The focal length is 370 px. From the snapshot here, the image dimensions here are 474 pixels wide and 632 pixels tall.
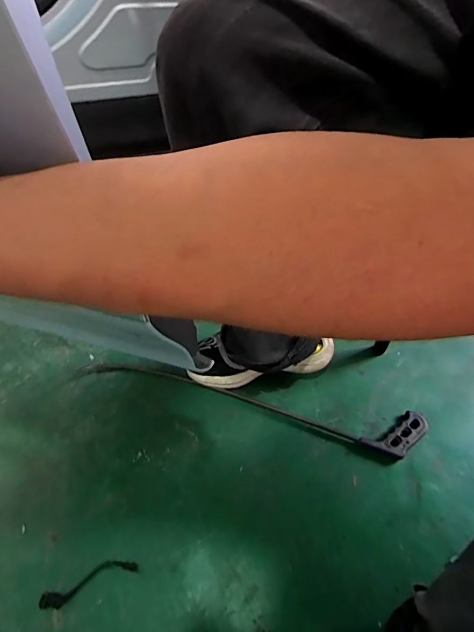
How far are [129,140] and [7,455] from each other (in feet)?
2.23

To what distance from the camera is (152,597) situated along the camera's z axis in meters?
0.50

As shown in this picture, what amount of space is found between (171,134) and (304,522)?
0.59m

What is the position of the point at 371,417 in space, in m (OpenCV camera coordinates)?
(0.248, 0.188, 0.692)

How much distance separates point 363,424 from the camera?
2.235ft

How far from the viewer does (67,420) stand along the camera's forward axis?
0.69 meters

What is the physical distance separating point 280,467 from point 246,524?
0.360ft

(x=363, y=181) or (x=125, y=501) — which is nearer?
(x=363, y=181)

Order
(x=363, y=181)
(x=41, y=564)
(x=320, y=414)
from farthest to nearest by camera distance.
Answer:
(x=320, y=414) → (x=41, y=564) → (x=363, y=181)

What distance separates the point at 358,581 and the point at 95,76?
3.135ft

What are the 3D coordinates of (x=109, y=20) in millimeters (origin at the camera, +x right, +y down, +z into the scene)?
(-224, -521, 660)

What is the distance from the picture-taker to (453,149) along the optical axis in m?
0.16

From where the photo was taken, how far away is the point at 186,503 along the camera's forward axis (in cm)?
58.7

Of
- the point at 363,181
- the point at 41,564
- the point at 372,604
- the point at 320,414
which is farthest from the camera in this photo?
the point at 320,414

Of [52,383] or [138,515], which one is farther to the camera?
[52,383]

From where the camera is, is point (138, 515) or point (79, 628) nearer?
point (79, 628)

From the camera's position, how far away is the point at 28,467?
62.8 centimetres

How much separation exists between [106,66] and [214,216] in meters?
0.75

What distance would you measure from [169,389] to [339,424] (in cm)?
32.7

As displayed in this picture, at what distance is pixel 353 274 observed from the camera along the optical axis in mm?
145

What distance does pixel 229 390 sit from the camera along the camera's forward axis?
713 millimetres

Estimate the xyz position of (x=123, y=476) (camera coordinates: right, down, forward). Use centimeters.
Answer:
(-18.7, 26.5, 61.6)

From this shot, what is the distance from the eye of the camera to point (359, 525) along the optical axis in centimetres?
60.0
